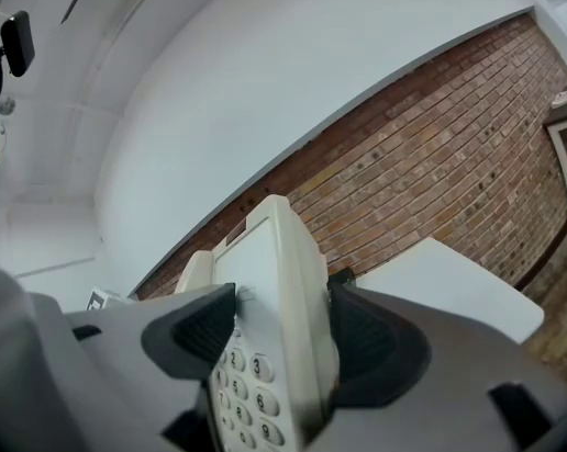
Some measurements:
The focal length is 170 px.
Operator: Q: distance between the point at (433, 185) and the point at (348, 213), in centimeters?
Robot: approximately 42.3cm
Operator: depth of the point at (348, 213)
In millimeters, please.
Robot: approximately 753mm
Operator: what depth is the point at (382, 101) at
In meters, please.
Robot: approximately 0.591m
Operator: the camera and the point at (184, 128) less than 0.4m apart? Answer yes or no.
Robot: no
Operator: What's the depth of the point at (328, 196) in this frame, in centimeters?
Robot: approximately 77.3cm
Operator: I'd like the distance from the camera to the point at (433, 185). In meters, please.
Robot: approximately 0.595m
